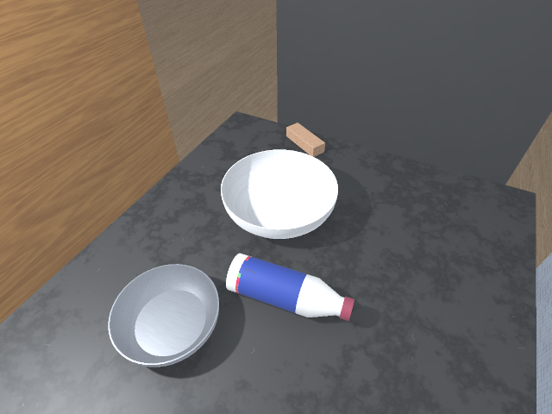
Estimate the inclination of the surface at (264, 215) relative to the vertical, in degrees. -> 90°
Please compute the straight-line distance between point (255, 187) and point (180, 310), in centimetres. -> 26 cm
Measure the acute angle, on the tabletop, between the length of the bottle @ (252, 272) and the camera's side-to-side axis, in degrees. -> 21°
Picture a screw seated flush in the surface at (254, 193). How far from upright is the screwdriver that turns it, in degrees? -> 27°
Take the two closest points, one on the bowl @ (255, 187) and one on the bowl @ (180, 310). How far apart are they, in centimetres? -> 9 cm
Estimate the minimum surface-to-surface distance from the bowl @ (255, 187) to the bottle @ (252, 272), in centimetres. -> 4 cm
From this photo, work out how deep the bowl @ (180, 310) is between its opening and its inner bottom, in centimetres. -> 3 cm
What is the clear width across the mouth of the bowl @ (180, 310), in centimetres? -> 14 cm
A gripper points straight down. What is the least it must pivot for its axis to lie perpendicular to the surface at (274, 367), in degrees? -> 0°
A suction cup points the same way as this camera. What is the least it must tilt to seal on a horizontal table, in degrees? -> 44°
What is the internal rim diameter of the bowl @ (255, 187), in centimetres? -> 19 cm
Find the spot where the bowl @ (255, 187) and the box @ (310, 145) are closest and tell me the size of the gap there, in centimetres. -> 8 cm
